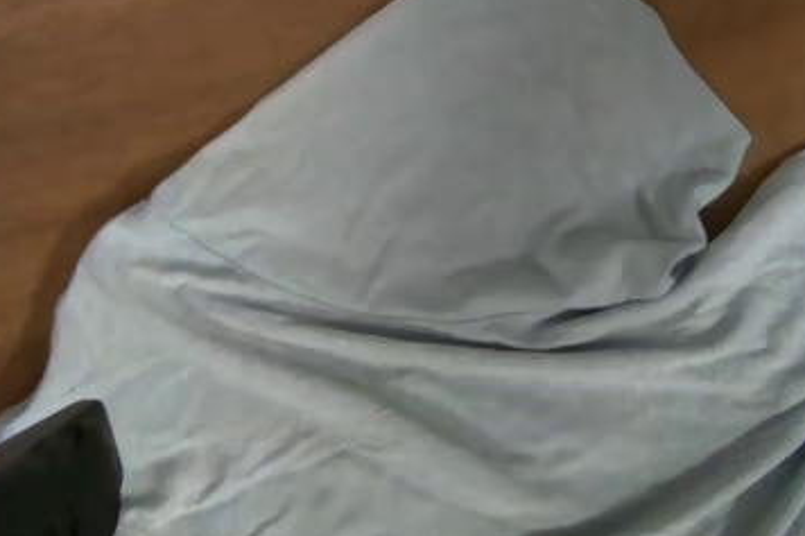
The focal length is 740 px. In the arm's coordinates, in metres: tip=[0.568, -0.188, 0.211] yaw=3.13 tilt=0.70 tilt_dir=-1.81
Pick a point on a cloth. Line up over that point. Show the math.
Cloth: at (439, 365)
Where the gripper would land: (376, 374)
Gap right in the image ≈ 0.026 m
Gap up in the image ≈ 0.003 m
Image right, in the arm's axes = (cos(yaw), sin(yaw)) = (cos(3.13), sin(3.13)) = (-1.000, 0.012)
Image up, in the arm's axes = (-sin(yaw), cos(yaw)) = (-0.012, -1.000)
Move = gap right × image right + gap up × image up = 0.026 × (-1.000, 0.012) + 0.003 × (-0.012, -1.000) = (-0.026, -0.003) m
Goal = tip + move = (0.568, -0.188) + (-0.026, -0.003) = (0.542, -0.191) m
Length of the move = √((-0.026)² + (-0.003)²) = 0.026 m
Lined up before moving (within 0.02 m)? 0.026 ≥ 0.02, so no
